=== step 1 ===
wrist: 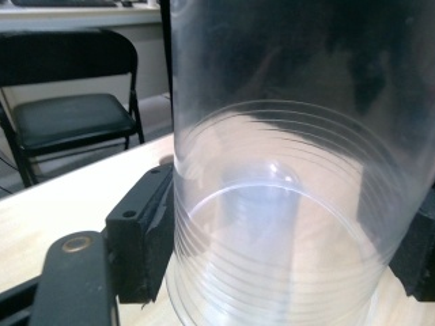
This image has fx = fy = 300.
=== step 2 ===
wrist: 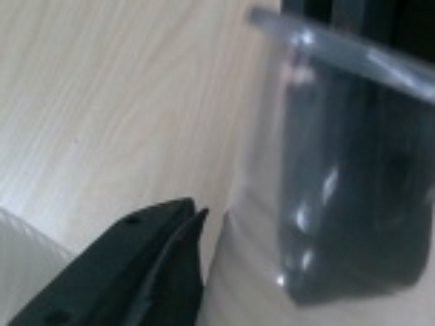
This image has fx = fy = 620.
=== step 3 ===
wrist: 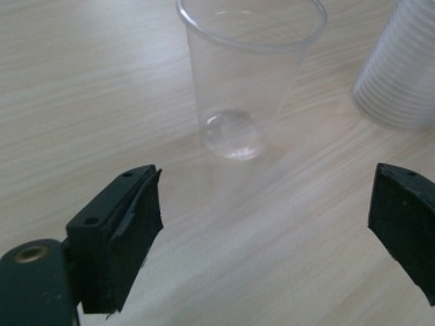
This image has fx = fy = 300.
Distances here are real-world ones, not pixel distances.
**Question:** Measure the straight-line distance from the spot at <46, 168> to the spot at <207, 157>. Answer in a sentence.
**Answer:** Measured in 3D, the distance from the spot at <46, 168> to the spot at <207, 157> is 0.10 m.

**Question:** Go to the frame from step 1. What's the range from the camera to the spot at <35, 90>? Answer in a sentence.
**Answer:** The camera is separated from the spot at <35, 90> by 1.35 m.

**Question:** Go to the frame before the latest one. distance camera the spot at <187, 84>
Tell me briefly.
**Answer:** The spot at <187, 84> sits 0.28 m from the camera.

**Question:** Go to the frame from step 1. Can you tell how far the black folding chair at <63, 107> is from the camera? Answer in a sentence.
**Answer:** The camera sees the black folding chair at <63, 107> at a depth of 1.23 m.

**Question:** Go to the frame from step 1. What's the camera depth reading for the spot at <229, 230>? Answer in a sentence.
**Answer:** Looking through the camera, the spot at <229, 230> is about 0.07 m away.

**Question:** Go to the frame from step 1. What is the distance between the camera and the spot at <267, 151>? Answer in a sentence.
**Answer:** Looking through the camera, the spot at <267, 151> is about 0.06 m away.

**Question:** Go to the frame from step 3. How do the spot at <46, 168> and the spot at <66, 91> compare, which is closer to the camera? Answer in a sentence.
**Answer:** Between the spot at <46, 168> and the spot at <66, 91>, the one that comes first in depth is the spot at <46, 168>.

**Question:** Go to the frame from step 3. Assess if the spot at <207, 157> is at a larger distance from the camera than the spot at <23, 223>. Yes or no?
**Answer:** yes

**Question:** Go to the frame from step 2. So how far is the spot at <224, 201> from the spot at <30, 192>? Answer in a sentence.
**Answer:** Going straight from the spot at <224, 201> to the spot at <30, 192> covers 0.10 m.

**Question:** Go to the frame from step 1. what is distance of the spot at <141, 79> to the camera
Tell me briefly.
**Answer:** The spot at <141, 79> is at a depth of 1.74 m.

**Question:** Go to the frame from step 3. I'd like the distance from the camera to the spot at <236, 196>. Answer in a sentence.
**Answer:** The distance from the camera to the spot at <236, 196> is 0.19 m.

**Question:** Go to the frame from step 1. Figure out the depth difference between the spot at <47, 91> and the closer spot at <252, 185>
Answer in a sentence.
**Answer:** The front-to-back separation from the spot at <252, 185> back to the spot at <47, 91> is 1.32 m.

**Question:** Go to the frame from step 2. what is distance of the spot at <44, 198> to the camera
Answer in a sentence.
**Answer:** Relative to the camera, the spot at <44, 198> sits at a depth of 0.28 m.

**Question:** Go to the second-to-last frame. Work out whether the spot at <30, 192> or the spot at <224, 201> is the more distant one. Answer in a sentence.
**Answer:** Of the spot at <30, 192> and the spot at <224, 201>, the one sitting further away is the spot at <30, 192>.

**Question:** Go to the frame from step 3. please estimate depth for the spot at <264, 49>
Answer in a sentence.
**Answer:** Seen from the camera, the spot at <264, 49> lies at a depth of 0.12 m.

